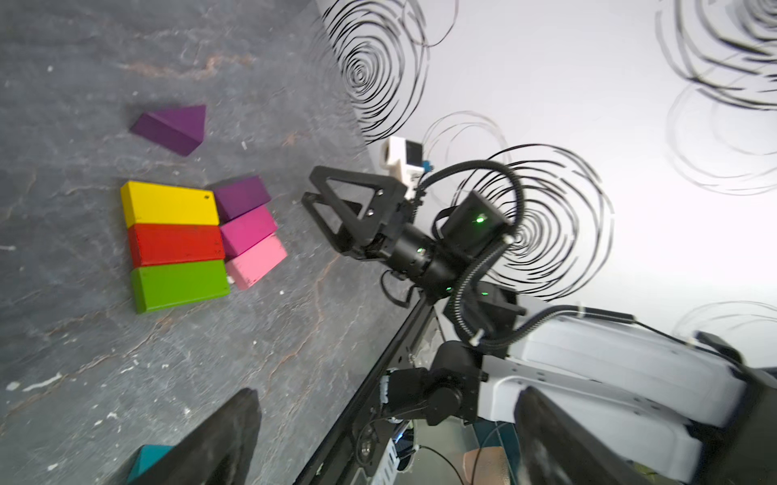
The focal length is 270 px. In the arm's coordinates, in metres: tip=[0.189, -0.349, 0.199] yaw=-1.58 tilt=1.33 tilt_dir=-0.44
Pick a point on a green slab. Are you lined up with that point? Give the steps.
Green slab: pixel (168, 285)
Spot straight below the gripper: (133, 422)
Gap right in the picture ~ -0.020 m, after correcting for the viewing angle (in raw pixels, the point is right of the landing spot)
Gap up in the picture ~ 0.080 m
Picture right, in the arm's axes = (cos(yaw), sin(yaw)) = (cos(-1.58), sin(-1.58)) = (-0.009, -1.000)
Picture up, in the arm's axes = (-sin(yaw), cos(yaw)) = (1.000, -0.009)
Move = gap right * picture right + gap up * picture up = -0.020 * (-0.009, -1.000) + 0.080 * (1.000, -0.009) = (0.080, 0.019) m
Target = tip + move = (0.189, -0.349) + (0.080, 0.019) = (0.269, -0.330) m
Distance to move = sqrt(0.080**2 + 0.019**2) = 0.082 m
Lined up (within 0.02 m)? 0.082 >= 0.02, so no
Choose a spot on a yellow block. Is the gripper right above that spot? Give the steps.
Yellow block: pixel (155, 204)
Spot straight below the gripper: (133, 422)
Gap right in the picture ~ -0.051 m, after correcting for the viewing angle (in raw pixels, the point is right of the landing spot)
Gap up in the picture ~ 0.131 m
Picture right, in the arm's axes = (cos(yaw), sin(yaw)) = (cos(-1.58), sin(-1.58)) = (-0.009, -1.000)
Picture up, in the arm's axes = (-sin(yaw), cos(yaw)) = (1.000, -0.009)
Move = gap right * picture right + gap up * picture up = -0.051 * (-0.009, -1.000) + 0.131 * (1.000, -0.009) = (0.131, 0.050) m
Target = tip + move = (0.189, -0.349) + (0.131, 0.050) = (0.320, -0.299) m
Distance to move = sqrt(0.131**2 + 0.050**2) = 0.140 m
Lined up (within 0.02 m)? 0.140 >= 0.02, so no
